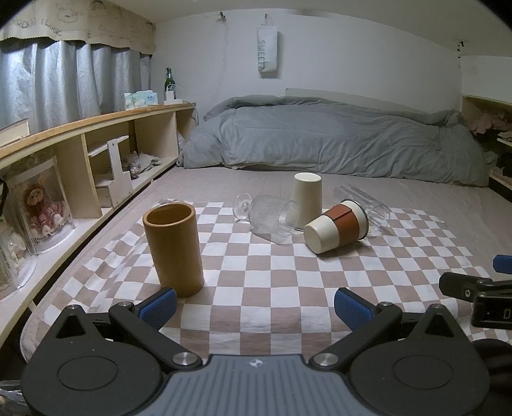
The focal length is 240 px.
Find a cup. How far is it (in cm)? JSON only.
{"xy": [182, 249], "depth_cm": 28.2}
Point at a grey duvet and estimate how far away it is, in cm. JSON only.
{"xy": [304, 133], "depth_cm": 104.3}
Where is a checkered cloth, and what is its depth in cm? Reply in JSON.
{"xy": [265, 298], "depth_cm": 31.8}
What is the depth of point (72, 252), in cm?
45.8
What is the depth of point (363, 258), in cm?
38.6
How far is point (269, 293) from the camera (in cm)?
32.6
